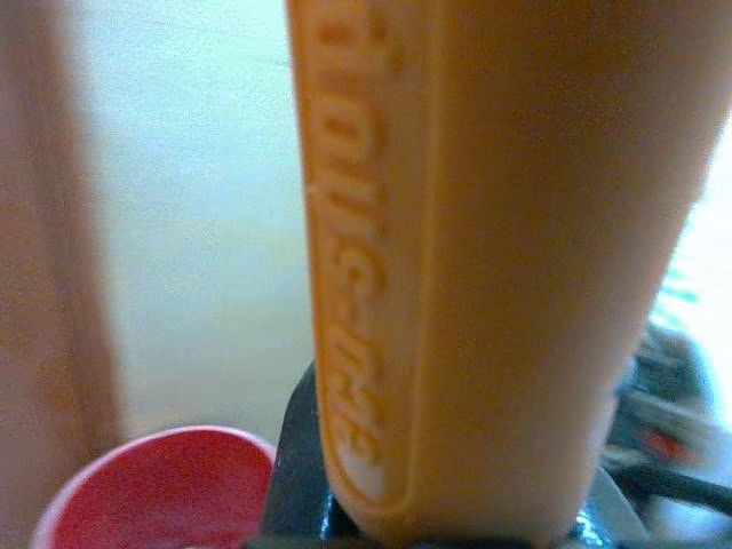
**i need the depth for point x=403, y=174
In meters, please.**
about 0.048 meters

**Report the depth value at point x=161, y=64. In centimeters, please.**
about 47.4 centimeters

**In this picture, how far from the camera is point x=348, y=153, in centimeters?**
about 5.0 centimeters

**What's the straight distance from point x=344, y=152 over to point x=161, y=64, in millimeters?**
about 513 millimeters

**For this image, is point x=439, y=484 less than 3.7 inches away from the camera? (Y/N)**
Y

